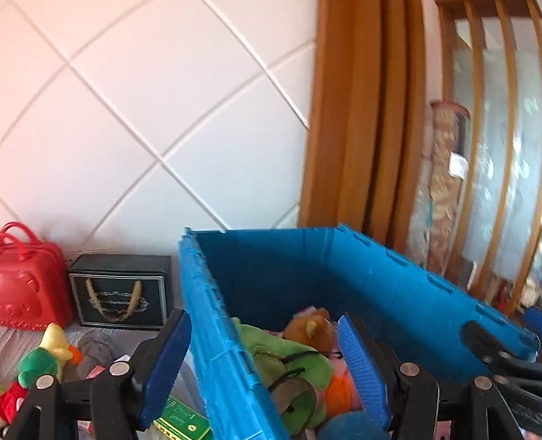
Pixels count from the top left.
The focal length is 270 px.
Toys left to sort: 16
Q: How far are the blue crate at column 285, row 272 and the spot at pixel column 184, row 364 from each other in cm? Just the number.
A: 33.1
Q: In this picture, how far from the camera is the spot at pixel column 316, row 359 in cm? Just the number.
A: 37.3
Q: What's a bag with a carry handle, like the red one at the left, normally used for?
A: It's normally used for carrying and storing personal items.
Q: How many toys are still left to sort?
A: There are 16 toys left to sort.
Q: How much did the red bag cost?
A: Can't tell from the photo.
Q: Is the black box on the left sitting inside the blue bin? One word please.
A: No
